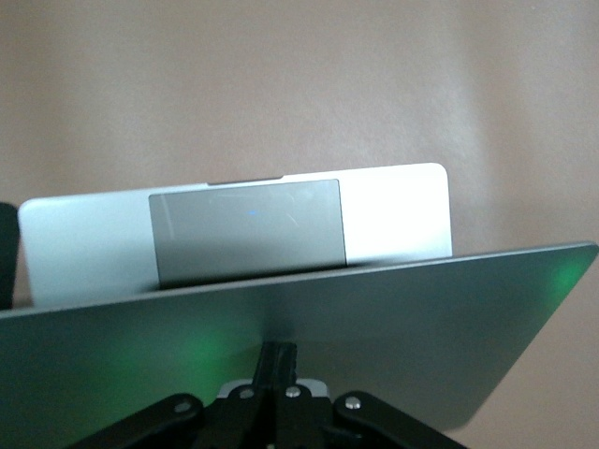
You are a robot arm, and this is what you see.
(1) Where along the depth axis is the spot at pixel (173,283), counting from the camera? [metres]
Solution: Approximately 0.257 metres.
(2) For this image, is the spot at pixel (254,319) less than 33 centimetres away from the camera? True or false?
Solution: true
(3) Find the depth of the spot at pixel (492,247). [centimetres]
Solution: I'd say 29.1 centimetres.
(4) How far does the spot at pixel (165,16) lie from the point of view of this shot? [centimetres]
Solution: 25.3 centimetres, roughly.
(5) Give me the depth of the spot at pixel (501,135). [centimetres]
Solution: I'd say 28.7 centimetres.
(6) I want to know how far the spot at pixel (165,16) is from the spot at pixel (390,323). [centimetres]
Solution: Around 25.2 centimetres, point to point.
